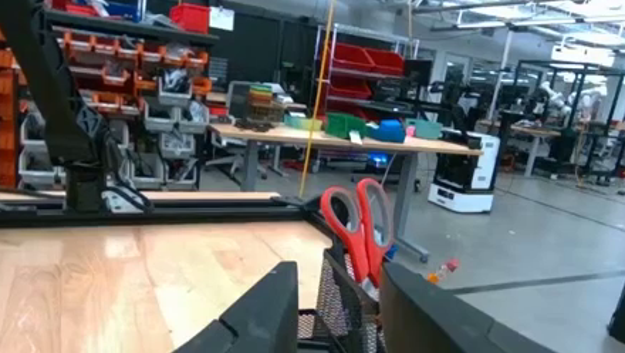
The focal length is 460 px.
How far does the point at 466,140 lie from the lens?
12.308 ft

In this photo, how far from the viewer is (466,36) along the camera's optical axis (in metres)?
5.890

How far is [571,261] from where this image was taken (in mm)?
3532

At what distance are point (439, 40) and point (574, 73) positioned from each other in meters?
1.757

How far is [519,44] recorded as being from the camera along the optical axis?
5944mm

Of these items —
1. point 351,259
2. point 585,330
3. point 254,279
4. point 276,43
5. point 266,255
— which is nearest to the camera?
point 351,259

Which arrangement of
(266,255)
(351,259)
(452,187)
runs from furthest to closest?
(452,187) > (266,255) > (351,259)

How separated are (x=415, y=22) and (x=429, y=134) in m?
3.016

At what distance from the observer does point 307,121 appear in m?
2.921

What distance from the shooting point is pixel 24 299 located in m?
0.440

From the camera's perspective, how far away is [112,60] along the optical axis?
2133mm

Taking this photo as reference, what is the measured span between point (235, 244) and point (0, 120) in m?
2.081

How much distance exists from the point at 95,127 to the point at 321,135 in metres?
2.098

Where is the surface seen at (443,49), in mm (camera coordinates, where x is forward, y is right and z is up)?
(5859, 1630, 1580)

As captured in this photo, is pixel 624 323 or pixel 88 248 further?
pixel 624 323

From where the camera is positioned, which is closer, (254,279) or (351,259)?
(351,259)

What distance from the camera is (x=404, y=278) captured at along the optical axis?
3.60 inches

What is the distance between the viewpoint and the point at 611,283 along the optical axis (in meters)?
3.179

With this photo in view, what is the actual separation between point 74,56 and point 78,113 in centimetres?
172.6

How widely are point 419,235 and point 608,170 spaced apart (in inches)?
150.38

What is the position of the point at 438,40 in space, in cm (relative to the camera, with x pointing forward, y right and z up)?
(585.6, 155.8, 168.5)

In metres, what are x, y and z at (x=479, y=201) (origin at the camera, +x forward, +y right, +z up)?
(4.483, 1.608, -0.245)

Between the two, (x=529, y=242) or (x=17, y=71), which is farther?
(x=529, y=242)
